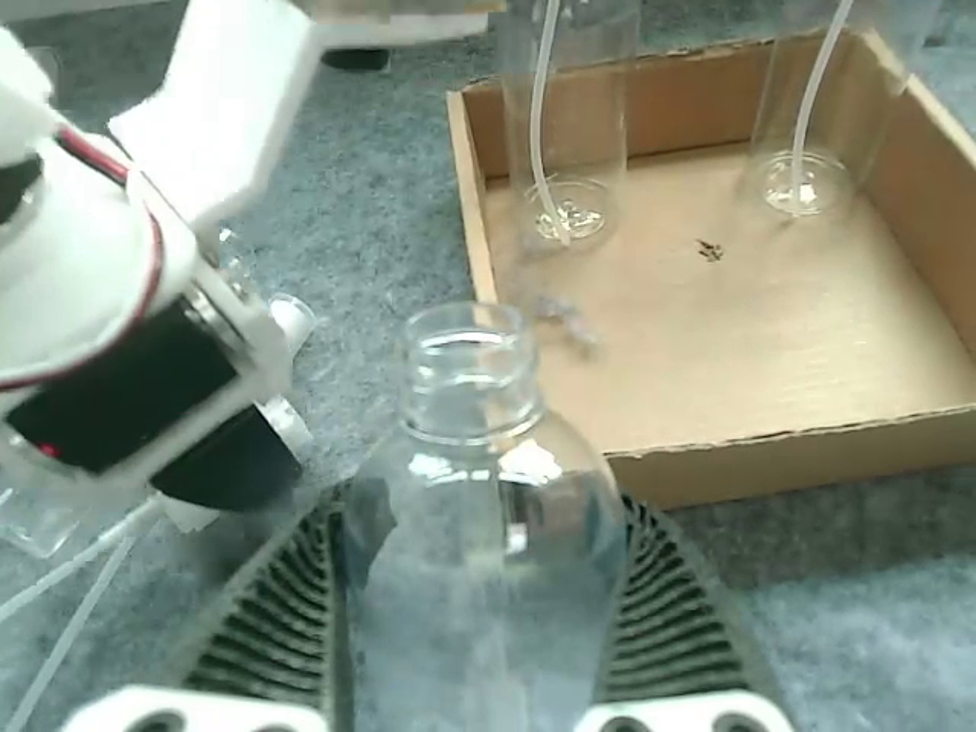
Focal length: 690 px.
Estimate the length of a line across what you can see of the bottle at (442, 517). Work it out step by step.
True size ≈ 4.4 cm
Opposite edges: (345, 517), (624, 517)
Size in the image = 624 − 345 = 279 px
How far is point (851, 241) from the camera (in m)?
0.24
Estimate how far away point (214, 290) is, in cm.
14.1
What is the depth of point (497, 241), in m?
0.25
